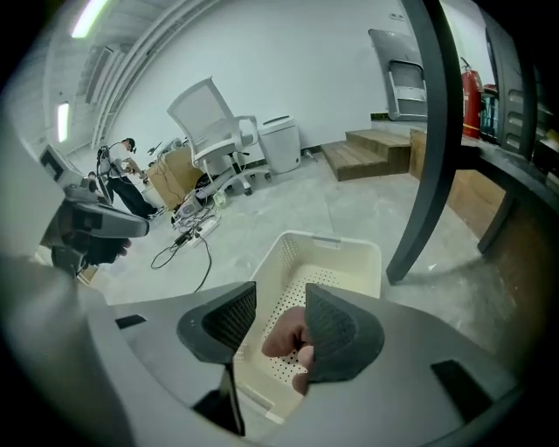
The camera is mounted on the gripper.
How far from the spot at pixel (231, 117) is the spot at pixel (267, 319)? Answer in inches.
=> 44.6
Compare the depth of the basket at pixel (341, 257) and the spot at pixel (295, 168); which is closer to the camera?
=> basket at pixel (341, 257)
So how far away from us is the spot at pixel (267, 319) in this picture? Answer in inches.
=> 12.6
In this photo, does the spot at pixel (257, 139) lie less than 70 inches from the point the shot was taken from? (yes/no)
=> yes
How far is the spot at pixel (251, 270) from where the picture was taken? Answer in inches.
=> 19.0
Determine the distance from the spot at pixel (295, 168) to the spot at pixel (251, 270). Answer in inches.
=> 43.3
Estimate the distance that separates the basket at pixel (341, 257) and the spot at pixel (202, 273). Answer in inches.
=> 22.8
